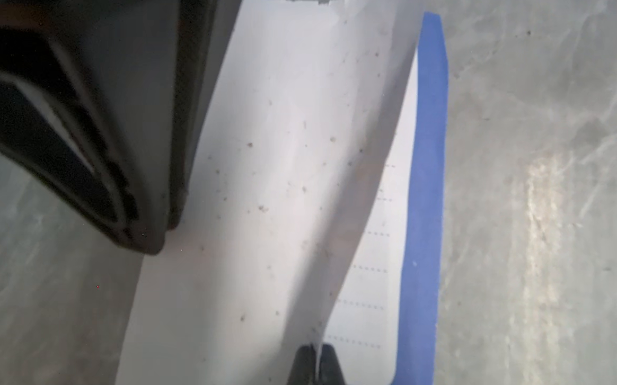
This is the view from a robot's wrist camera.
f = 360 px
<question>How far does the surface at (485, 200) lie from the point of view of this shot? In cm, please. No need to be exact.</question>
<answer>10 centimetres.</answer>
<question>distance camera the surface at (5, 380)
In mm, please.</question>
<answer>115 millimetres.</answer>
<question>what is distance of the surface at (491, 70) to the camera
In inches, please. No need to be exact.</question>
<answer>4 inches.</answer>
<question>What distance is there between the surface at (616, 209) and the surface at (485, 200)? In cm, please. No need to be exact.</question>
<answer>3 centimetres.</answer>
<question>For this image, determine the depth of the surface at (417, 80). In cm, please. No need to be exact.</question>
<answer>11 centimetres.</answer>
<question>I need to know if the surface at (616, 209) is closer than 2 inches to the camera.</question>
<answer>No.</answer>
